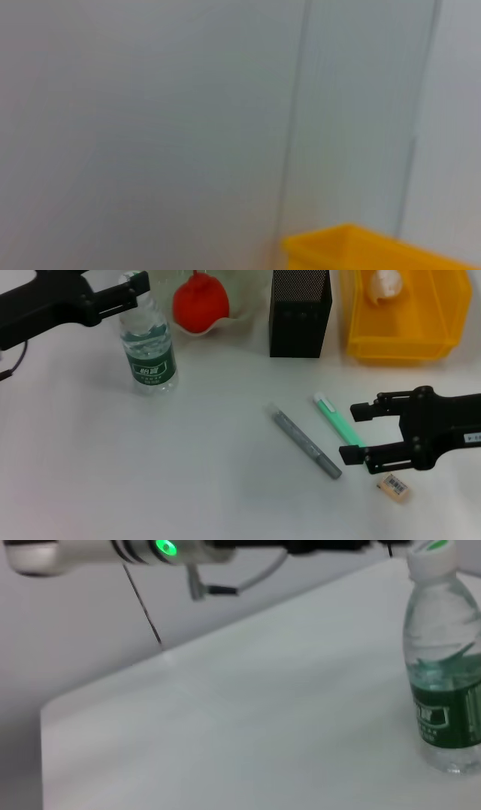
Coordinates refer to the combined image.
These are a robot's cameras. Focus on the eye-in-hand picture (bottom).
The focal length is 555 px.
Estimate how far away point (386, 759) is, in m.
0.48
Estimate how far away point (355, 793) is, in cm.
45.2
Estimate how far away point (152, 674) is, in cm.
78.2
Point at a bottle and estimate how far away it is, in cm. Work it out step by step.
Location: (450, 665)
Endpoints: (425, 540), (470, 772)
Size in pixels = sqrt((470 - 425)^2 + (772 - 540)^2) = 236 px
Physical size: about 18.1 cm
Distance = focal length * physical size / size in pixels = 555 * 18.1 / 236 = 42.6 cm
